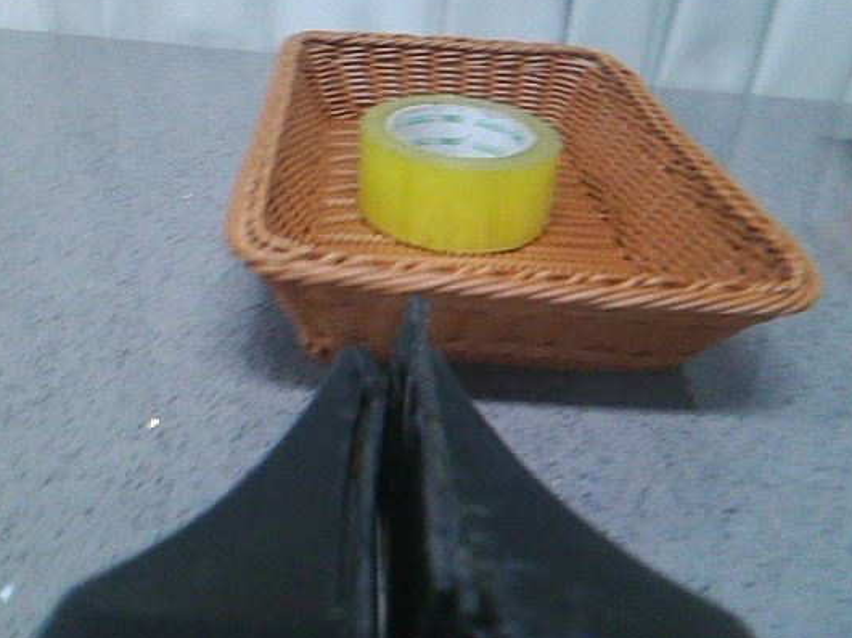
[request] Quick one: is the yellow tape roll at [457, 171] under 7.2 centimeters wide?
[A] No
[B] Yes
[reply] A
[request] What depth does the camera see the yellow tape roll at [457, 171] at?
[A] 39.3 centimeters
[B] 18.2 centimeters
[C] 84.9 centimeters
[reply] A
